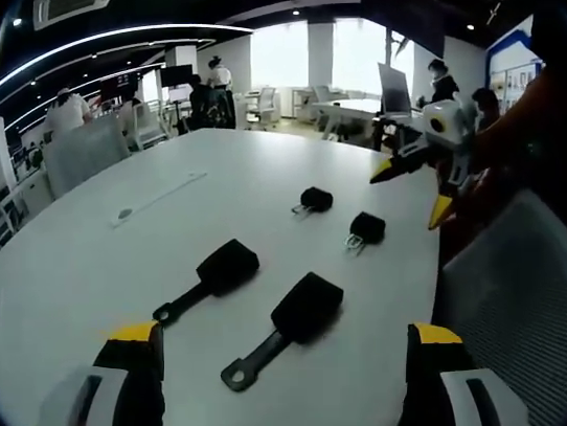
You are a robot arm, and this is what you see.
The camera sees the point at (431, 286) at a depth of 24.6 cm.
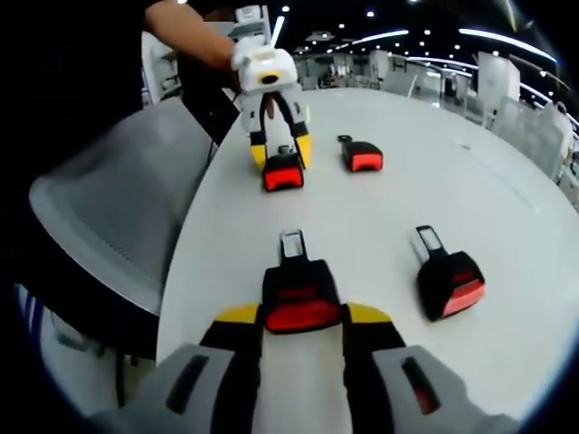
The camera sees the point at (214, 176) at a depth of 31.1 cm.
